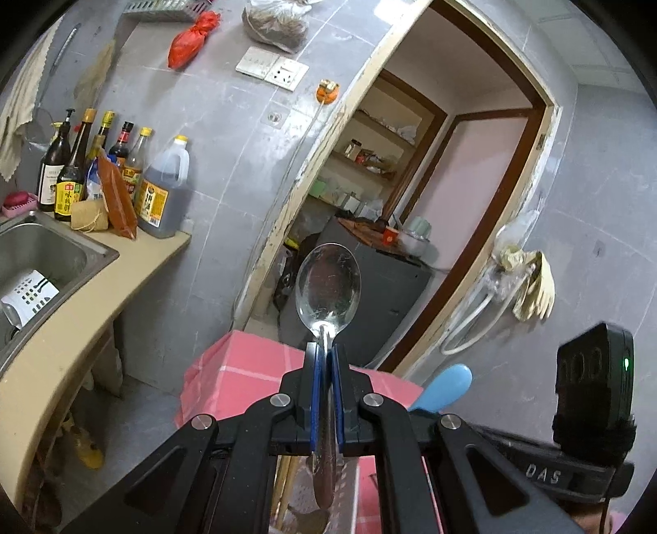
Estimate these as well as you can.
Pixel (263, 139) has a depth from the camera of 54.5 centimetres.
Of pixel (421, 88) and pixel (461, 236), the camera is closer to pixel (461, 236).
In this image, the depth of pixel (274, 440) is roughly 6.7 centimetres.
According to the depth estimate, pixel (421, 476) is 4.7 centimetres from the camera.
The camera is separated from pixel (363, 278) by 117.6 centimetres.
